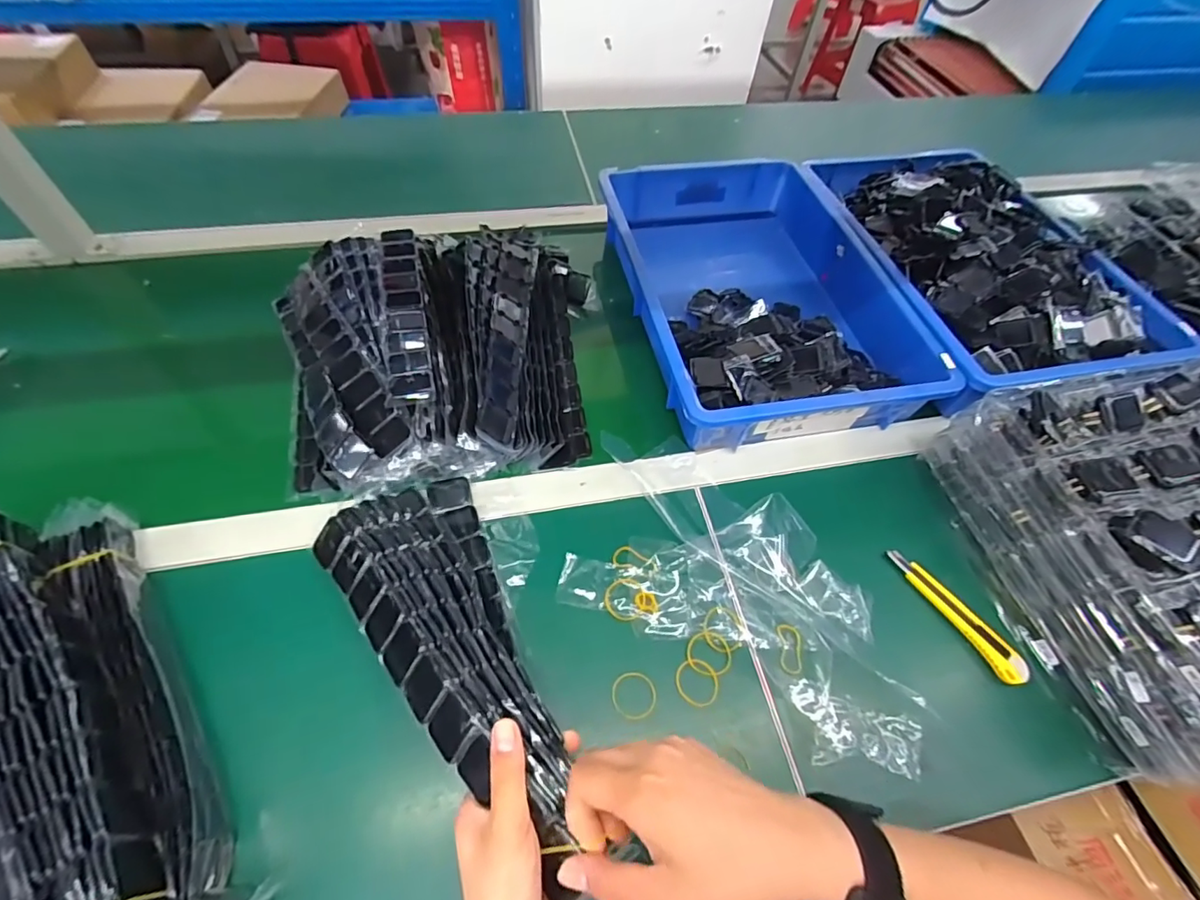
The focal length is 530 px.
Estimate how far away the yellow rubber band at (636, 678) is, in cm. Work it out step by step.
Edge pixels: (634, 671), (634, 721)
Real span across the line of sight ≈ 3.8 cm
Span in pixels = 721 - 671 = 50 px
Depth = focal length * real span / span in pixels = 530 * 3.8 / 50 = 40.3 cm
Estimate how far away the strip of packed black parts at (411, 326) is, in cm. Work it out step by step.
Edge pixels: (397, 230), (413, 402)
Real span across the line of sight ≈ 18.5 cm
Span in pixels = sqrt((413 - 397)^2 + (402 - 230)^2) = 173 px
Depth = focal length * real span / span in pixels = 530 * 18.5 / 173 = 56.7 cm
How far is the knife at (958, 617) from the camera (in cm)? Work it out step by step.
Edge pixels: (897, 551), (1022, 684)
Real span across the line of sight ≈ 15.7 cm
Span in pixels = sqrt((1022 - 897)^2 + (684 - 551)^2) = 183 px
Depth = focal length * real span / span in pixels = 530 * 15.7 / 183 = 45.5 cm
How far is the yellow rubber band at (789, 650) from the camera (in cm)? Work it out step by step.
Edge pixels: (787, 623), (794, 677)
Real span across the line of sight ≈ 4.4 cm
Span in pixels = sqrt((794 - 787)^2 + (677 - 623)^2) = 54 px
Depth = focal length * real span / span in pixels = 530 * 4.4 / 54 = 43.2 cm
